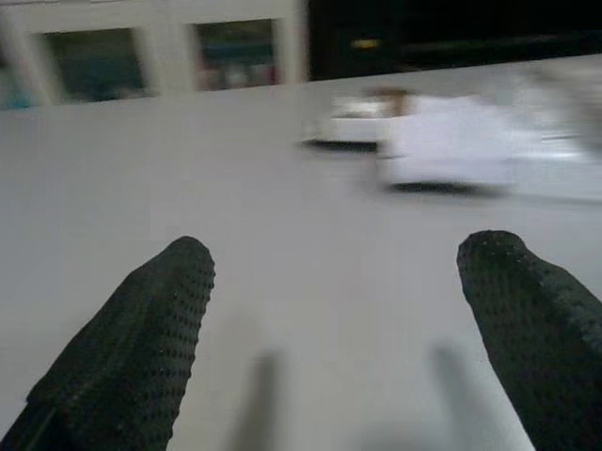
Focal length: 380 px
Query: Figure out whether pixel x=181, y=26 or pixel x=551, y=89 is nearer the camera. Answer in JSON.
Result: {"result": "pixel x=551, y=89"}
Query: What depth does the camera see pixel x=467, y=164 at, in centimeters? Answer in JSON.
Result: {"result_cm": 30.9}
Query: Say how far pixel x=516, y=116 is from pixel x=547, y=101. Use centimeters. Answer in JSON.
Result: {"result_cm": 3.4}
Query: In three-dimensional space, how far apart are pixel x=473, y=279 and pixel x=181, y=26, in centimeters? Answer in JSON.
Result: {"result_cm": 108.0}
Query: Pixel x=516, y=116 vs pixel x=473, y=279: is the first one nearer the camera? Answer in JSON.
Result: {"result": false}
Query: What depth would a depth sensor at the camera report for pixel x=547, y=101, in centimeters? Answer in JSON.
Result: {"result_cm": 38.3}
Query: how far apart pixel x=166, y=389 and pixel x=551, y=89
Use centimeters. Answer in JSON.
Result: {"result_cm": 45.9}
